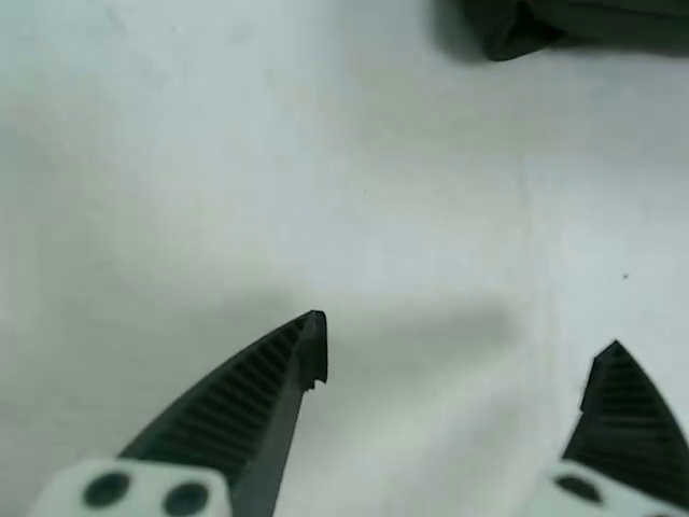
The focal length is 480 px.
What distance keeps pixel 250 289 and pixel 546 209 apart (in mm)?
92

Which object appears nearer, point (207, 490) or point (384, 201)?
point (207, 490)

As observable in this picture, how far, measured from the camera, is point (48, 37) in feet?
0.48

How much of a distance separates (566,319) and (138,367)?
12.4 cm

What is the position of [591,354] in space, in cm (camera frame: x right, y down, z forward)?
(6.9, 2.8, 14.3)

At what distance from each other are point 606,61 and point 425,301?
96 millimetres

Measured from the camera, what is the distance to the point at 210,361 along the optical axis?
5.46 inches

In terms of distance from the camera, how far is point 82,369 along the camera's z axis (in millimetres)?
137

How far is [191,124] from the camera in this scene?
14.6cm

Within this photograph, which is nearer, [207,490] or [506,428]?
[207,490]

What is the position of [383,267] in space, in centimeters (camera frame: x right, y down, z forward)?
(0.9, 0.3, 14.4)

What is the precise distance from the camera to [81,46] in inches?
5.78

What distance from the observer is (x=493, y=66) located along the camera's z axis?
0.15 meters

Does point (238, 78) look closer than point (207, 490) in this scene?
No

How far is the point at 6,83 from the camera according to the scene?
0.14 meters

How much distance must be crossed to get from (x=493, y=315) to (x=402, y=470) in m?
0.05

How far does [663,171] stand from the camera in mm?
150

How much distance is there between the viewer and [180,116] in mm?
146

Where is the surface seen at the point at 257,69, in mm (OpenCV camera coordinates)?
(-30, -58, 149)

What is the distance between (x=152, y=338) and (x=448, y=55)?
4.83 inches
